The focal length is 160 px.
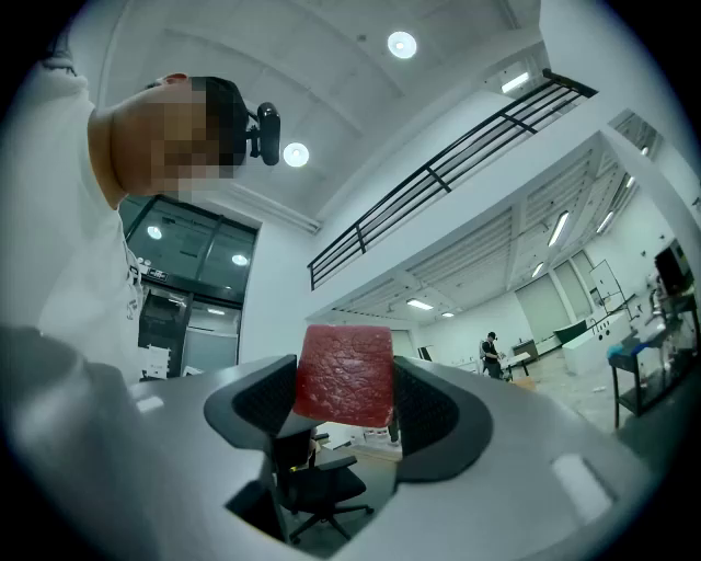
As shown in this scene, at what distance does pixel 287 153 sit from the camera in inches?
111.82

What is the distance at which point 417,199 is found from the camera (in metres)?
2.232

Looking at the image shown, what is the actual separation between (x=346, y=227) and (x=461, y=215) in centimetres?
239.7

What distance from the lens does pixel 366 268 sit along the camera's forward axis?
2.405 m

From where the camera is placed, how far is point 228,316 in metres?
2.632

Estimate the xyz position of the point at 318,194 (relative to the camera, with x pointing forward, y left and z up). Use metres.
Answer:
(4.673, 0.877, 2.501)

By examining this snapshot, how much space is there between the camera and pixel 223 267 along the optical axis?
2910mm

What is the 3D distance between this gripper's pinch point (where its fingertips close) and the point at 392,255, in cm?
211.7

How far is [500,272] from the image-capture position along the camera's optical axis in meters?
3.461

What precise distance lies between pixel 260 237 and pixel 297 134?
2.713m

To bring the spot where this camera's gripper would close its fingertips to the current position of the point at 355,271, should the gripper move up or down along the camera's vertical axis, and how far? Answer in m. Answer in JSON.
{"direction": "up", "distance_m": 0.144}

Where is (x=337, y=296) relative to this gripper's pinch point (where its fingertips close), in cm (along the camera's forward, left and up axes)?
(262.6, 14.8, -27.0)

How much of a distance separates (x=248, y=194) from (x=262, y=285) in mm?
2261

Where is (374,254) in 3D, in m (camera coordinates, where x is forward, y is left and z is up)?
(2.365, -0.389, 0.323)

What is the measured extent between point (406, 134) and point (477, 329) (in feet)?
22.017

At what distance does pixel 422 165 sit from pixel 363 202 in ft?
4.732

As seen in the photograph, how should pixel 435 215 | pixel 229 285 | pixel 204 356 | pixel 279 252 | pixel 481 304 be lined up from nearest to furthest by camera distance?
1. pixel 435 215
2. pixel 204 356
3. pixel 229 285
4. pixel 279 252
5. pixel 481 304

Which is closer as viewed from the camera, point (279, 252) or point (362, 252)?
point (362, 252)

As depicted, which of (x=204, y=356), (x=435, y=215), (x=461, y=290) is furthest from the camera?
(x=461, y=290)

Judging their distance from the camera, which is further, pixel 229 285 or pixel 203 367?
pixel 229 285

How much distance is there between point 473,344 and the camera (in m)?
5.149

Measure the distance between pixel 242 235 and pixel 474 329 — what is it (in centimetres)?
821.5

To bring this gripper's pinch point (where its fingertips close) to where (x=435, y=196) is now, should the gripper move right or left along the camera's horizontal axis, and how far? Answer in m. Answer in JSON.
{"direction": "right", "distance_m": 1.257}

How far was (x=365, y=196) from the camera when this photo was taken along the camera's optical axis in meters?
3.348

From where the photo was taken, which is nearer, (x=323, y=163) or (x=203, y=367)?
(x=203, y=367)

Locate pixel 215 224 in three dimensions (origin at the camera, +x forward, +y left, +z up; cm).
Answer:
(311.5, 302.5, 121.6)

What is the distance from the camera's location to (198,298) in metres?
2.320
